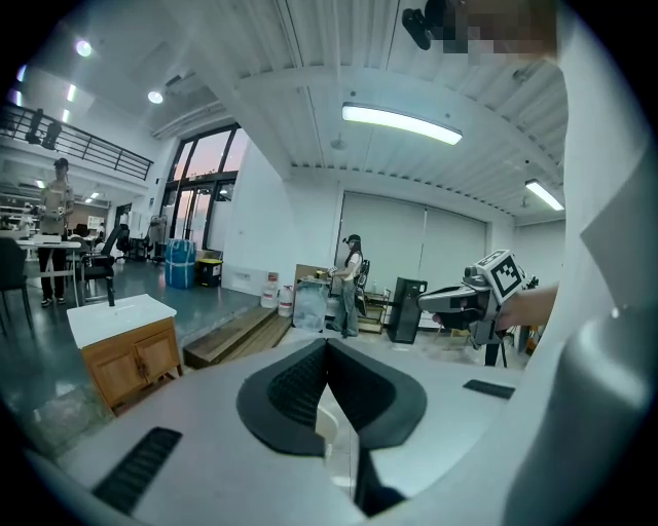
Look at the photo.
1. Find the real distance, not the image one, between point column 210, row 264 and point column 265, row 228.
1.3 m
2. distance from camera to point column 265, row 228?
It's about 2.9 m away.
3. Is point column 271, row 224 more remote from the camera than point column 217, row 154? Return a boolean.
false
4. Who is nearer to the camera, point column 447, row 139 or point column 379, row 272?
The closer one is point column 447, row 139.
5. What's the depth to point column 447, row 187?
2.5 m from the camera.
